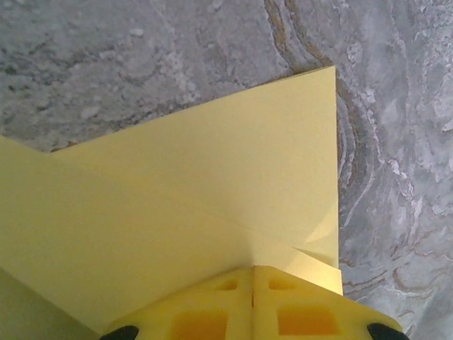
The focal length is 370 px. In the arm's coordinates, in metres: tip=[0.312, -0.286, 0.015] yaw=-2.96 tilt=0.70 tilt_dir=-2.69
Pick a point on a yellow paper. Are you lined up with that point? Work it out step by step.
Yellow paper: at (249, 157)
Where the gripper would land, going straight down: (245, 284)
Error right in the image: about 0.001 m
Error up in the image: about 0.034 m
Image right, in the arm's axes = (cos(yaw), sin(yaw)) = (cos(-2.96), sin(-2.96)) = (-0.984, -0.181)
Image up, in the arm's axes = (-sin(yaw), cos(yaw)) = (0.181, -0.984)
Move = error right * image right + error up * image up = 0.001 * (-0.984, -0.181) + 0.034 * (0.181, -0.984) = (0.005, -0.034) m
Target = tip + move = (0.312, -0.286) + (0.005, -0.034) = (0.317, -0.320) m
Distance to move = sqrt(0.005^2 + (-0.034)^2) = 0.034 m
Lined up (within 0.02 m)? 0.034 >= 0.02, so no
